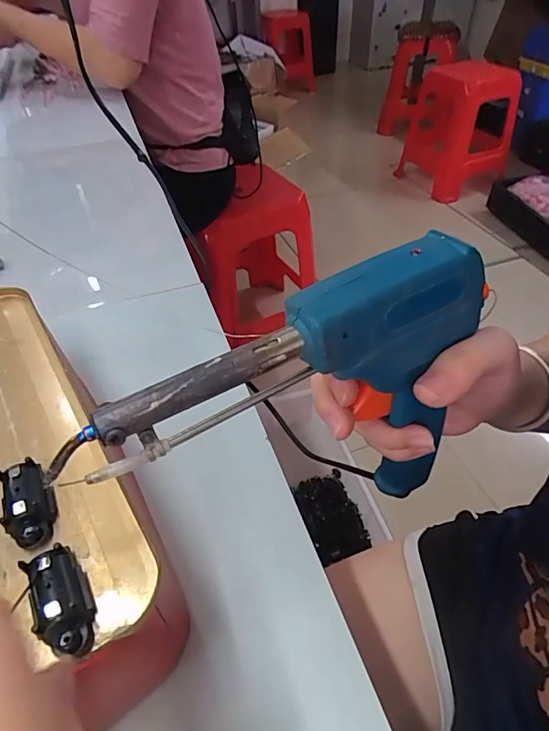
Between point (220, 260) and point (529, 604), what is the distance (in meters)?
0.951

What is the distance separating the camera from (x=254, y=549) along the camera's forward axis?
9.10 inches

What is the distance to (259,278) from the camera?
5.397 feet

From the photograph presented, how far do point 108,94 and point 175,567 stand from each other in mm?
822

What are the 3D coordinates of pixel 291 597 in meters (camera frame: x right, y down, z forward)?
(0.008, 0.111, 0.219)

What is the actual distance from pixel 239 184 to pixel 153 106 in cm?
29.4

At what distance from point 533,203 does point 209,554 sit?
76.17 inches

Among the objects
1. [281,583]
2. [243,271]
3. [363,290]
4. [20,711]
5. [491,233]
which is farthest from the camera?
[491,233]

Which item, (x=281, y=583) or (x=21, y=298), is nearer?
(x=281, y=583)

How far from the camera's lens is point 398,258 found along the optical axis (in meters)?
0.186

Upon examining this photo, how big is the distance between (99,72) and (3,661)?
0.873 meters

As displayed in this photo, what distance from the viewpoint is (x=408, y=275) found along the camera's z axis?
17.6 cm

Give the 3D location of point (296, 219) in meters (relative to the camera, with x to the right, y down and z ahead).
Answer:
(0.057, -0.370, 1.164)

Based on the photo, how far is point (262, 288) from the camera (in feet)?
5.539

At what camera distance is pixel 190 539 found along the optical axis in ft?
0.751

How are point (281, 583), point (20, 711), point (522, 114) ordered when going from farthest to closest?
1. point (522, 114)
2. point (281, 583)
3. point (20, 711)

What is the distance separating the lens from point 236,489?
9.53 inches

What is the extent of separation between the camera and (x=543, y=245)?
165.1 centimetres

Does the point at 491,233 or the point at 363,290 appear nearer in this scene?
the point at 363,290

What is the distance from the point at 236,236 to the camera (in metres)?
1.085

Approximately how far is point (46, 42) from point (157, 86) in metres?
0.182

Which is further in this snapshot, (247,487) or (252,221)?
(252,221)

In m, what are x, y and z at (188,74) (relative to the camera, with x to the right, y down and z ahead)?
(-0.161, -0.548, 0.860)
